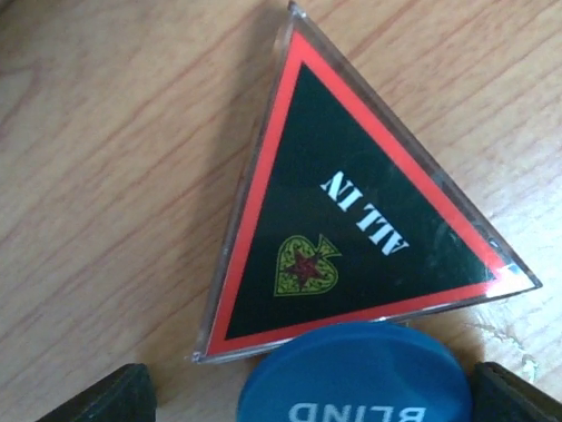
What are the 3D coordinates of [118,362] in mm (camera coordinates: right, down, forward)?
(-36, 33, 96)

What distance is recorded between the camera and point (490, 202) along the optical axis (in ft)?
0.278

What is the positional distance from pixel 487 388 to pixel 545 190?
0.041m

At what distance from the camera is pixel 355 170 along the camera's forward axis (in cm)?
7.6

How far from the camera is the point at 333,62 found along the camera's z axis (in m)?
0.073

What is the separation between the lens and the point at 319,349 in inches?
3.11

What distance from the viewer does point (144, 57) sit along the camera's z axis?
0.083 m

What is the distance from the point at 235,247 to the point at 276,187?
1.3 cm

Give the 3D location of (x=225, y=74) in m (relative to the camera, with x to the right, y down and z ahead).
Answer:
(-0.010, -0.026, 0.083)

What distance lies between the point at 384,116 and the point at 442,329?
47 mm

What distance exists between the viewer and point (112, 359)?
96 millimetres

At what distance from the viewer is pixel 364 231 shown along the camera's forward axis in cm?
7.8

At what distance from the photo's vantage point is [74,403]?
0.073 meters

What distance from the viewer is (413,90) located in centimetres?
8.2

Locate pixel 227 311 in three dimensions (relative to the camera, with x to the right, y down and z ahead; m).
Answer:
(-0.010, 0.019, 0.081)

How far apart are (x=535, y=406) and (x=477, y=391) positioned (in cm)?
2.2

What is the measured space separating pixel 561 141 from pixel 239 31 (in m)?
0.065

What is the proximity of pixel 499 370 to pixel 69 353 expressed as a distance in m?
0.091
